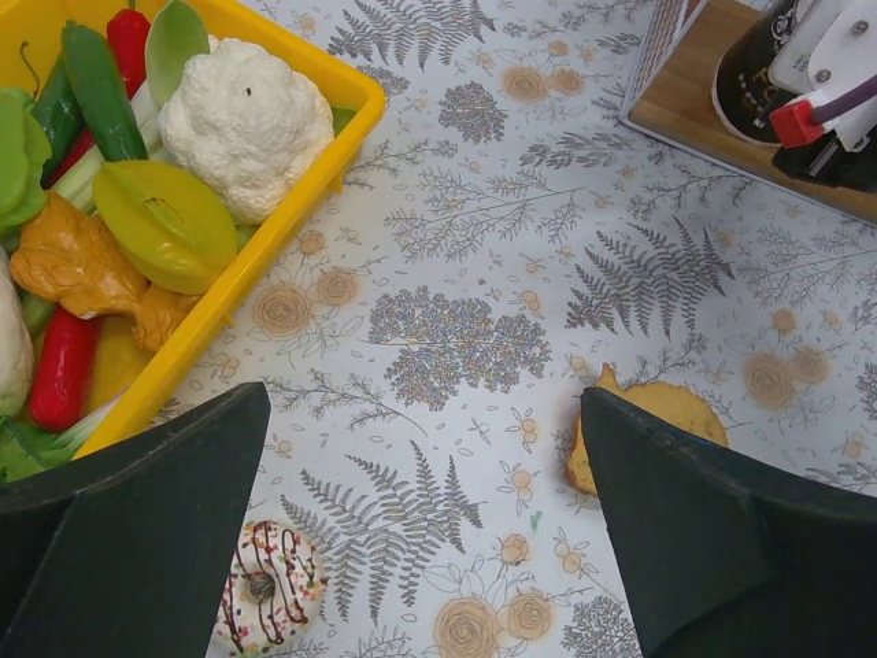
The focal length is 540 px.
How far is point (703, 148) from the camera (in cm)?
45.8
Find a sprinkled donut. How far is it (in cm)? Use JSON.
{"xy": [276, 583], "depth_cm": 29.3}
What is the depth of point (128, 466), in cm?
8.7
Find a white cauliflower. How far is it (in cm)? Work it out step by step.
Pixel: (244, 122)
Edges: (197, 175), (288, 67)
Span in the image = sqrt((288 - 197)^2 + (175 - 67)^2) = 141 px
True span: about 8.8 cm
Depth = focal length * true span / span in the image = 540 * 8.8 / 141 = 33.7 cm
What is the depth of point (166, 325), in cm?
32.2
